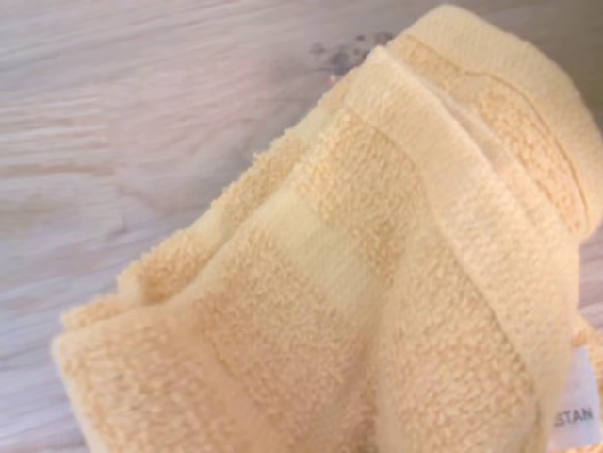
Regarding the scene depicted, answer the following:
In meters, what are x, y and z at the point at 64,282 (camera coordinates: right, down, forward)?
(-0.070, 0.015, 0.162)

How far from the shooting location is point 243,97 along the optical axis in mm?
177

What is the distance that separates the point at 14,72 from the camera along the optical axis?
17.2cm

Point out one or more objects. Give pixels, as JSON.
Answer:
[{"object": "white label", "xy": [571, 413]}]

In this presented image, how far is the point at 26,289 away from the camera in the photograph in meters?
0.16

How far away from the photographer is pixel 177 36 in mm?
179

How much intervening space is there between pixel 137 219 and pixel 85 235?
0.01 m

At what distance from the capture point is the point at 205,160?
0.17 m

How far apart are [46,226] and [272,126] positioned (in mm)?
72

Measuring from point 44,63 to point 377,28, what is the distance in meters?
0.10

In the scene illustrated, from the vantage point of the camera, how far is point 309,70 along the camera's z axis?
18.0 cm

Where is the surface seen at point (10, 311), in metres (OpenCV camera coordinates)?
(-0.083, 0.023, 0.159)

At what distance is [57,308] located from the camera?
161mm

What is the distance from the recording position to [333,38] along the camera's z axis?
0.599 feet

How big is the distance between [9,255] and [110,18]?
7.9 centimetres
